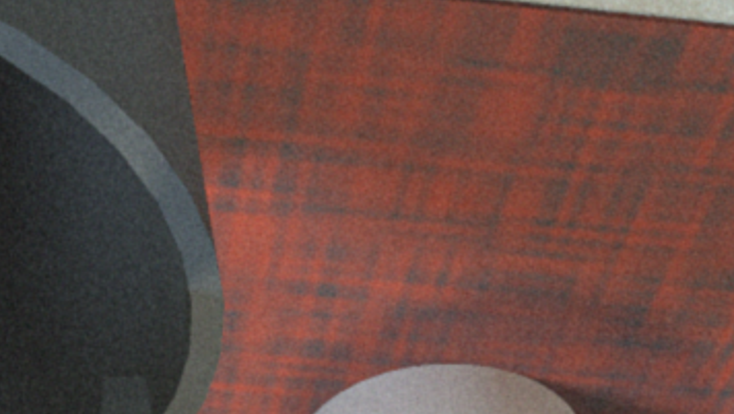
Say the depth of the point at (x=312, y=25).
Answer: approx. 223 millimetres
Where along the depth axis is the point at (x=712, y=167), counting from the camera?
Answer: approx. 248 millimetres
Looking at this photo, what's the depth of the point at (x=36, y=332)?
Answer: approx. 169 millimetres
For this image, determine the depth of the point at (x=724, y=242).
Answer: approx. 261 millimetres
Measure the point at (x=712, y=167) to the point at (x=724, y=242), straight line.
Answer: approx. 18 millimetres
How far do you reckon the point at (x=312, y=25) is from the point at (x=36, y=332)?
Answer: approx. 75 millimetres
